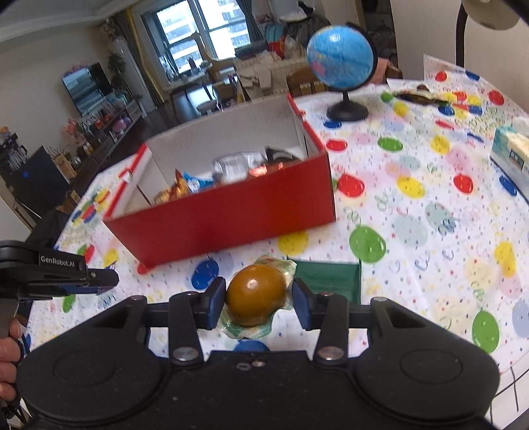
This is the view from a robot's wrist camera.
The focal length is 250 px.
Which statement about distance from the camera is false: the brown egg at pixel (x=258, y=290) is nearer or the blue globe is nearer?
the blue globe is nearer
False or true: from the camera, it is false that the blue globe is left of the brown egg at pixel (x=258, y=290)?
true
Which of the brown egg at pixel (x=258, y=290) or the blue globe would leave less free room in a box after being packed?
the blue globe
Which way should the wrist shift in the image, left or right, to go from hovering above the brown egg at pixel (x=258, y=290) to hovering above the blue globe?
right
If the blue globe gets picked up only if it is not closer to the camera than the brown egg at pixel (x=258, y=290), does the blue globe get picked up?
yes
